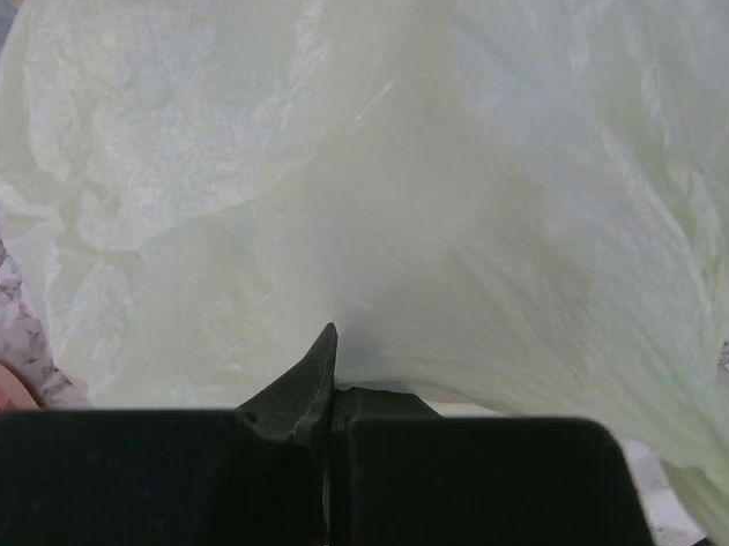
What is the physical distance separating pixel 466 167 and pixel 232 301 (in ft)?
0.584

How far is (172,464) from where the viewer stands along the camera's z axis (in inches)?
1.21

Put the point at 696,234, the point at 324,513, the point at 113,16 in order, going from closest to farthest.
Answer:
the point at 324,513, the point at 696,234, the point at 113,16

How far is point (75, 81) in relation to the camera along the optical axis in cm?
31.7

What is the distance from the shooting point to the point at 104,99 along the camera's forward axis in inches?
12.46

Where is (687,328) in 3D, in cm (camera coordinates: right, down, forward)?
(18.8, 3.2, 25.8)

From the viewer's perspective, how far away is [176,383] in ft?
1.043

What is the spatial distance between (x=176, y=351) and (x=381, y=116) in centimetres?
21.4

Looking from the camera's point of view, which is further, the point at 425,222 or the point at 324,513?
the point at 425,222

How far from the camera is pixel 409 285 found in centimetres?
27.2

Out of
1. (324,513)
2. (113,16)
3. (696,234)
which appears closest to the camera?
(324,513)

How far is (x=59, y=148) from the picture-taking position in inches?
12.64

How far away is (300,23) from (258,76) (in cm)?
4.5

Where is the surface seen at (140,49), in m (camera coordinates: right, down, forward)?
(-0.152, -0.152, 0.307)

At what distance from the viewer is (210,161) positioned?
31.2 centimetres

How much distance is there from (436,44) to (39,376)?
0.423 meters

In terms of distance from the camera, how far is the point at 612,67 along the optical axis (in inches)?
10.28

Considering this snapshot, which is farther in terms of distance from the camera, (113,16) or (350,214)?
(113,16)

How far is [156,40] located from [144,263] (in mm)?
151

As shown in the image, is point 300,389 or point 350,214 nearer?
point 300,389

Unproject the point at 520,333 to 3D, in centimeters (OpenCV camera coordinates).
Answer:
(9.3, 3.6, 26.7)

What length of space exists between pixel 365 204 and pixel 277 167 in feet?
0.226

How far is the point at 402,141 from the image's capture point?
278 millimetres
